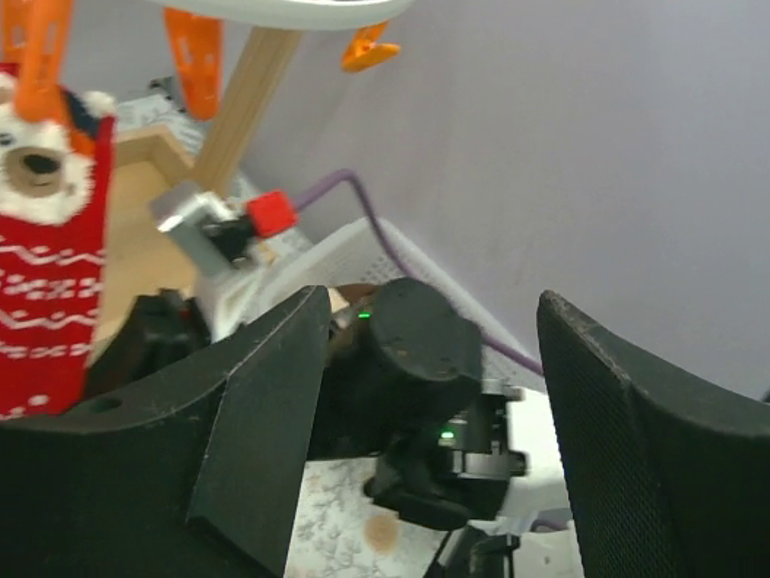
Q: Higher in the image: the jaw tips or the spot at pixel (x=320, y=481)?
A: The jaw tips.
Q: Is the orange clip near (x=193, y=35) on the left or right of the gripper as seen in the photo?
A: Left.
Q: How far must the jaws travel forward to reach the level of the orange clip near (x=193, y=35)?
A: 16.3 cm.
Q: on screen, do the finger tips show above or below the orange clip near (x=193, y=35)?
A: Below.
